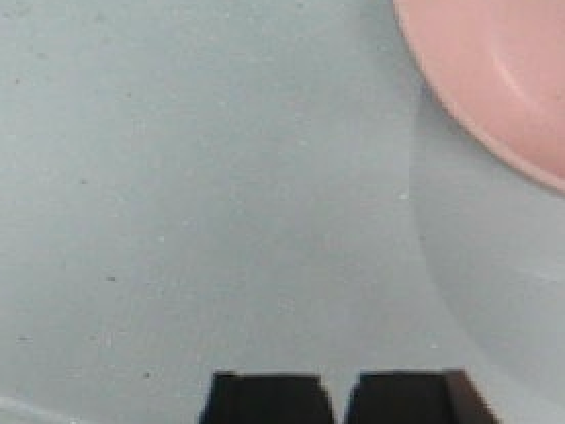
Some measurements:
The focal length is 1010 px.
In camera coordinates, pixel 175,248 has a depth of 29.1 centimeters.
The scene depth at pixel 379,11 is 30.1 centimeters.
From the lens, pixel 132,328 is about 28.7 centimeters away.
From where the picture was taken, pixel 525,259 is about 28.3 centimeters away.
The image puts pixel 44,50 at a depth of 30.6 centimeters.
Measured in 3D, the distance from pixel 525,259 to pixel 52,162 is 14.0 centimeters.
